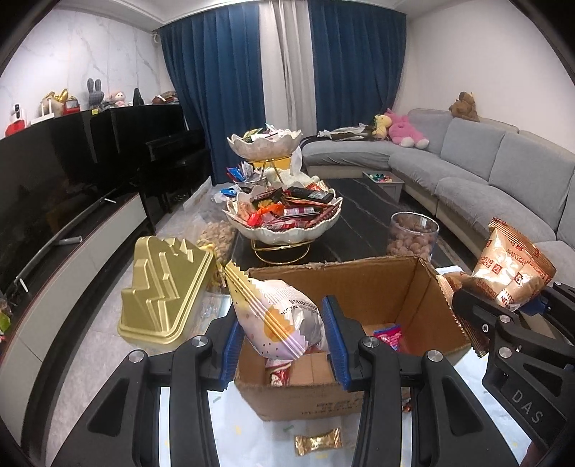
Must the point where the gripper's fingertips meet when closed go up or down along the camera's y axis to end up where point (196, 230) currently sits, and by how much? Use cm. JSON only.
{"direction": "up", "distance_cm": 6.5}

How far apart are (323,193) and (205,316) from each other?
0.38 metres

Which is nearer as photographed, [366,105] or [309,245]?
[309,245]

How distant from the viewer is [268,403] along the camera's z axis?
0.536 feet

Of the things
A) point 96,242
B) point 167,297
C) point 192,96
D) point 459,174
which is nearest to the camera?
point 167,297

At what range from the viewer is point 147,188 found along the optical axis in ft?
4.92

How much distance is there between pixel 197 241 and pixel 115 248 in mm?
1053

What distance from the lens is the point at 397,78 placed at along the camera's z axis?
1897 mm

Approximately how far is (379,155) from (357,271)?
176.4 centimetres

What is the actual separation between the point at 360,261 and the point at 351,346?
20.0 cm

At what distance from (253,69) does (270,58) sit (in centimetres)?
23.1

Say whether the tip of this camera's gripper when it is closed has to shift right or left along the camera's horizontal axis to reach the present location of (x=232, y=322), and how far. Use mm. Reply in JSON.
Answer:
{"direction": "left", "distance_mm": 22}

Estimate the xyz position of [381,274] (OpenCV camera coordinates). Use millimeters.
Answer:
(127, 40, 269)

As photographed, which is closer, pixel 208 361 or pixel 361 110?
pixel 208 361

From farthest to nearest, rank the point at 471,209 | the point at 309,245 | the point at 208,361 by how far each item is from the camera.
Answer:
the point at 471,209, the point at 309,245, the point at 208,361

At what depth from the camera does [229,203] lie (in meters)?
0.54

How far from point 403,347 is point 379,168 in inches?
69.98

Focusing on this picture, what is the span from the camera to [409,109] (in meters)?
2.13

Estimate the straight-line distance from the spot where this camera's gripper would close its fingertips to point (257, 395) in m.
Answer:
0.09

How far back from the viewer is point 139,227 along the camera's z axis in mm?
1369

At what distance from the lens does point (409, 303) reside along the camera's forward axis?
0.932ft

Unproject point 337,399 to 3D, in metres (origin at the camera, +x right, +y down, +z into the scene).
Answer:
(0.048, 0.143, 0.163)

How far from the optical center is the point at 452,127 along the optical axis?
4.548ft

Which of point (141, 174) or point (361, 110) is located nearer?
point (141, 174)

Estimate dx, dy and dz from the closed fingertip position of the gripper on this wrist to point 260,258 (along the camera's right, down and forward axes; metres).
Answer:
(-0.059, 0.000, 0.399)

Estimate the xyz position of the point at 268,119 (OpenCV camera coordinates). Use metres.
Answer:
(-0.178, -1.382, 2.173)

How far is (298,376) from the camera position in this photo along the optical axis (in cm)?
26.9
